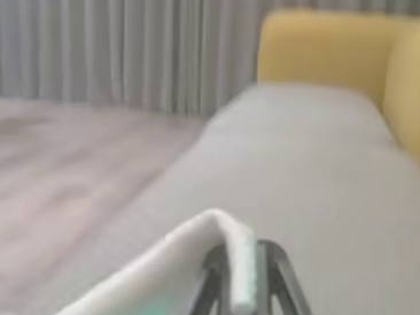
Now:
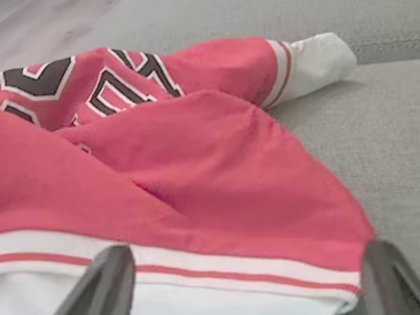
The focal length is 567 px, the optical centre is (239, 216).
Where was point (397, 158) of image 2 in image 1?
out of view
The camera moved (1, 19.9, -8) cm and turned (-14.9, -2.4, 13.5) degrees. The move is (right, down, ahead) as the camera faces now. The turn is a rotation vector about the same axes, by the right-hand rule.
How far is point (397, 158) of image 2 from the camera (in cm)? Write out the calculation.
Match in image 1: out of view, so can't triangulate
Estimated depth: about 27.9 cm
